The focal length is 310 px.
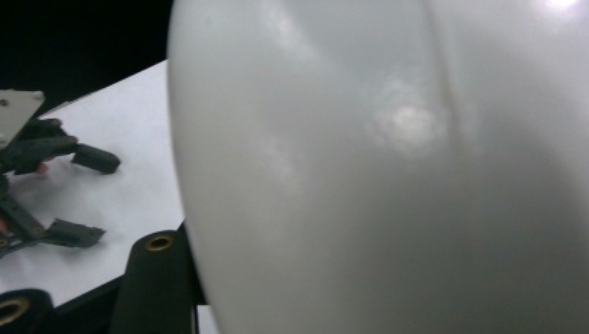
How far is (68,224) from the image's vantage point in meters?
0.260

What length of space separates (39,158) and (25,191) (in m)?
0.064

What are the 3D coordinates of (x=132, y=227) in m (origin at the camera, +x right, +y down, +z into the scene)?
(-0.153, 0.057, 0.297)

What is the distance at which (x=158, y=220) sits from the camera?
30.1 centimetres

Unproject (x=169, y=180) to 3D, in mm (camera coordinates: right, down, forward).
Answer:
(-131, 14, 331)

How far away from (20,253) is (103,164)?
0.102 metres

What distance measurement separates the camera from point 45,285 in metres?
0.263

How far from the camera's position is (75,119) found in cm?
38.9

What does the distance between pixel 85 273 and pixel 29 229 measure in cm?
5.8

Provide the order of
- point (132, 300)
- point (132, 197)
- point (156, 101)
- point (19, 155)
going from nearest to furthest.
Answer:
point (132, 300) < point (19, 155) < point (132, 197) < point (156, 101)

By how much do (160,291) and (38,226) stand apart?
0.832 feet

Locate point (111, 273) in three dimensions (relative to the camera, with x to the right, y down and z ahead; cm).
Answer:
(-15.6, 9.1, 26.9)

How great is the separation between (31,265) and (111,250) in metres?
0.066

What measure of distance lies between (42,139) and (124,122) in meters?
0.103

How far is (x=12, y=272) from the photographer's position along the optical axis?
270mm

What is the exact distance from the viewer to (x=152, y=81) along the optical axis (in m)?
0.435

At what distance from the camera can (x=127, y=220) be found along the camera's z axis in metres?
0.302

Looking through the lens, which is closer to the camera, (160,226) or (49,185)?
(160,226)

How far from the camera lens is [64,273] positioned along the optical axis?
0.269 meters

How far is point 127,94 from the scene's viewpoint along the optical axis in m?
0.419

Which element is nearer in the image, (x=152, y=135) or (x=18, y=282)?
(x=18, y=282)

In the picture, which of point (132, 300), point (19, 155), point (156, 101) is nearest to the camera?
point (132, 300)

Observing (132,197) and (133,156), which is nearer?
(132,197)
